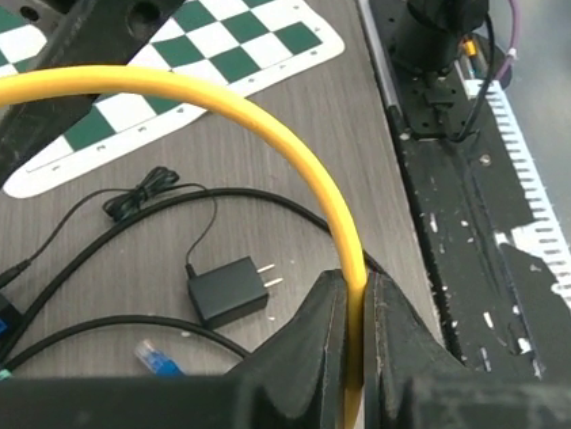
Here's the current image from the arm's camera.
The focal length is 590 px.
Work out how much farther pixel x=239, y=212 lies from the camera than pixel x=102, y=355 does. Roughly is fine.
Just about 3in.
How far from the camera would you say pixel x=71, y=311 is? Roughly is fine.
About 17in from the camera.
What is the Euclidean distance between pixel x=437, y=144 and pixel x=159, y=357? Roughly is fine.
It's about 12in.
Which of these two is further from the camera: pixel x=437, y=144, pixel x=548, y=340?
That's pixel x=437, y=144.
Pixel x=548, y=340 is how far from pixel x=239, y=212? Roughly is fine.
They're about 11in apart.
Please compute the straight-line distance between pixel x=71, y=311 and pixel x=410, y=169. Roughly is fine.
~12in
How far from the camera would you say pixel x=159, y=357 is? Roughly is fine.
About 16in.
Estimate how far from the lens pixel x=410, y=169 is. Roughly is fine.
Roughly 21in.
